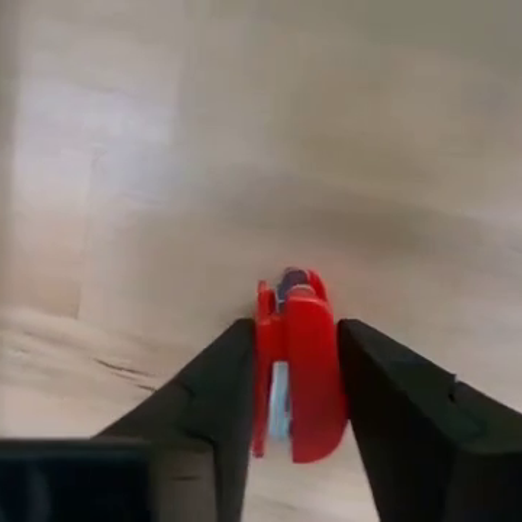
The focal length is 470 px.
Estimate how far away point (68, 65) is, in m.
0.094
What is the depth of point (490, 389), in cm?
10.4
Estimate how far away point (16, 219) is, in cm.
10.7
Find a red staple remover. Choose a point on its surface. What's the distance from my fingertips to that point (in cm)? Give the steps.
Where the fingertips would meet: pixel (299, 347), depth: about 11.0 cm
Red staple remover: pixel (302, 412), depth: about 9.4 cm
Ahead = object depth - fingertip depth = 9.4 - 11.0 = -1.6 cm
Right of the fingertips: about -0.1 cm
Down from the fingertips: about 1.0 cm
Total distance = sqrt(ahead^2 + right^2 + down^2) = sqrt((-1.6)^2 + (-0.1)^2 + 1.0^2) = 1.9 cm
